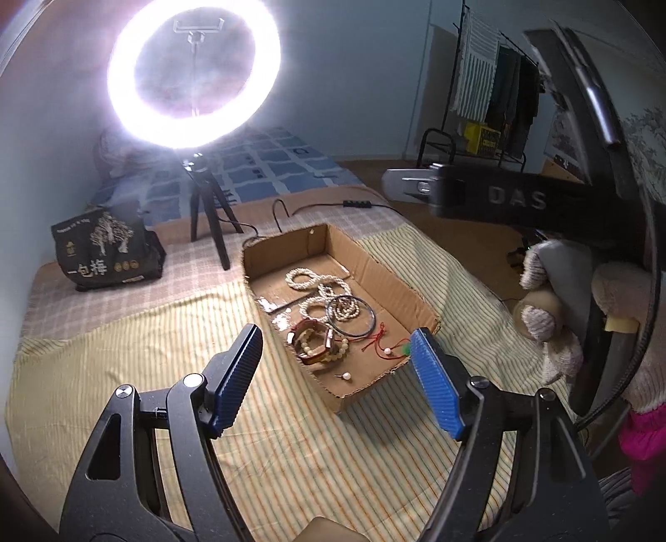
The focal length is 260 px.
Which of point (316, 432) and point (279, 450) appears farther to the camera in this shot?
point (316, 432)

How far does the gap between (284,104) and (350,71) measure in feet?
1.765

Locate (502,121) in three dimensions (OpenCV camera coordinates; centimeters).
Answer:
(152.4, -127.9, 167.6)

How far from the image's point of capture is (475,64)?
128.4 centimetres

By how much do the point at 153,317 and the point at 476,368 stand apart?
489 mm

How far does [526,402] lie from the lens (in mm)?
65

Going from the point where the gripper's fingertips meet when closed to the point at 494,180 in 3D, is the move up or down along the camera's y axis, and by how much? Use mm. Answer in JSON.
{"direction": "up", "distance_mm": 65}

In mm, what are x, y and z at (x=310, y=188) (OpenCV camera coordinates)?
(-66, -218, 723)

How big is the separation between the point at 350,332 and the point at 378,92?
192.4cm

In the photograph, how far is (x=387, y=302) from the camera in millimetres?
375

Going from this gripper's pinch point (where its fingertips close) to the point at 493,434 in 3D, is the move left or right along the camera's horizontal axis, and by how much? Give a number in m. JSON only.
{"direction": "right", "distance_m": 0.047}

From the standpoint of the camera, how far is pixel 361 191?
0.710 metres

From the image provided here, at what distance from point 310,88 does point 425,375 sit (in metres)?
1.809

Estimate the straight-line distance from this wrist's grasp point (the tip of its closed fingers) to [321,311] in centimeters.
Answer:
24.2

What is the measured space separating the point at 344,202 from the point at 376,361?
422 mm

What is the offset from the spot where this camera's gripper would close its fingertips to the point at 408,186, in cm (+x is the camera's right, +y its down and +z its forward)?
(4.0, -7.5, -0.3)

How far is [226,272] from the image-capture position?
0.425 meters

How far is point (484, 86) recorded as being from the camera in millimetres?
1440

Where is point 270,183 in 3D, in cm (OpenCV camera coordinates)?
(-19.3, -24.5, 74.3)

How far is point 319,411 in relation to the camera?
10.22 inches

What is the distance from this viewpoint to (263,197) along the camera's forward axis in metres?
0.663

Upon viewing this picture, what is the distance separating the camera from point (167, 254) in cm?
43.9

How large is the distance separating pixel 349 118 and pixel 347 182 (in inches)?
48.49

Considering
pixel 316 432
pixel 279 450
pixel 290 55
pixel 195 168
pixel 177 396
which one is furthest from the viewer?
pixel 290 55

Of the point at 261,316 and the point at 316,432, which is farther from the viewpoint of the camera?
the point at 261,316

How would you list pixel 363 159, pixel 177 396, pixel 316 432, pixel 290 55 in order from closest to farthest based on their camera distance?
pixel 177 396, pixel 316 432, pixel 290 55, pixel 363 159
